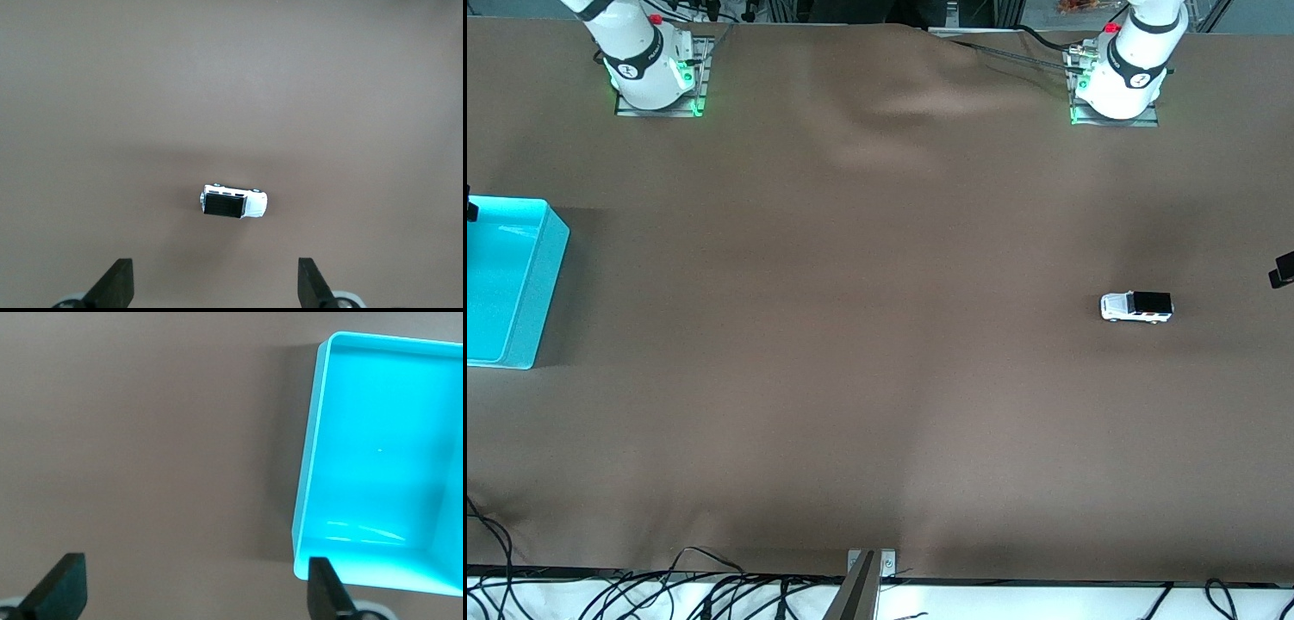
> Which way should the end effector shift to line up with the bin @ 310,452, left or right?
Right, as far as I can tell.
